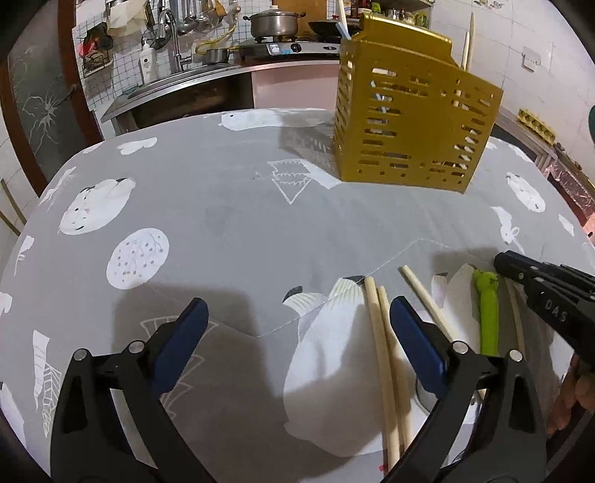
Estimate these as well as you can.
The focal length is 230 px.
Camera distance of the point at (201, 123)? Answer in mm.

Roughly 289mm.

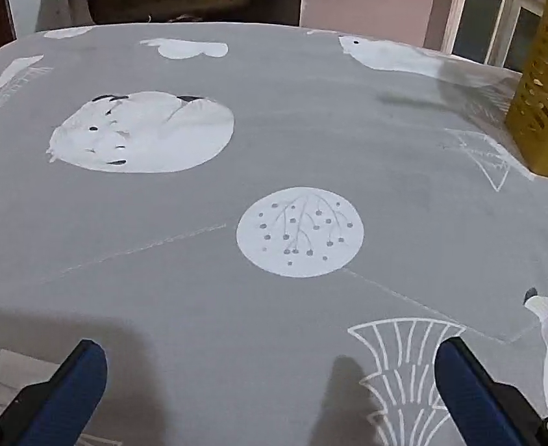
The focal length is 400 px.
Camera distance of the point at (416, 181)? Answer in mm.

Roughly 225mm.

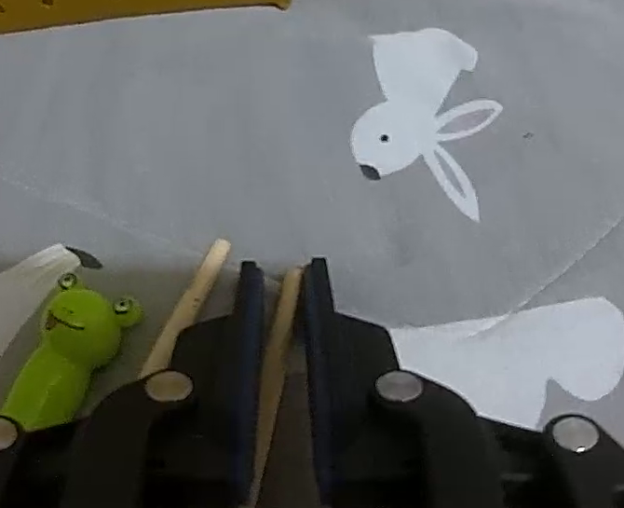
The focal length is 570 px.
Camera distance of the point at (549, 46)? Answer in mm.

Roughly 162mm.

